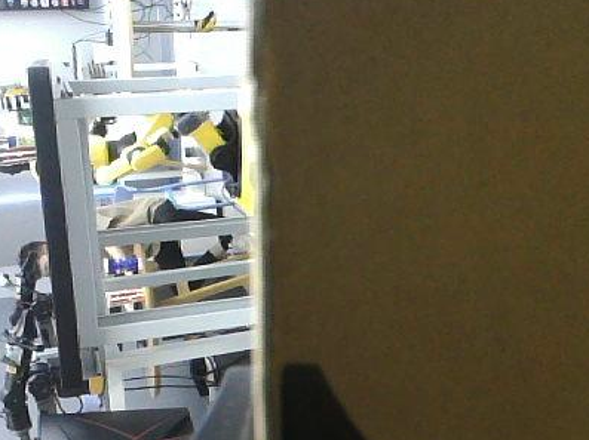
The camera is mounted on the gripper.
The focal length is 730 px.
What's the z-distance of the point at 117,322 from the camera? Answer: 1.54 m.
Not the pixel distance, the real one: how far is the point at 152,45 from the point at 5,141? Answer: 1.79 m.
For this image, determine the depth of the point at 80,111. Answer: 1.46 m.
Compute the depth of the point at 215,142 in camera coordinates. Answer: 3.35 m.
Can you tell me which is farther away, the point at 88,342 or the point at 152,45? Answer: The point at 152,45.
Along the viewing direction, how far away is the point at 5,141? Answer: 2.61 m.
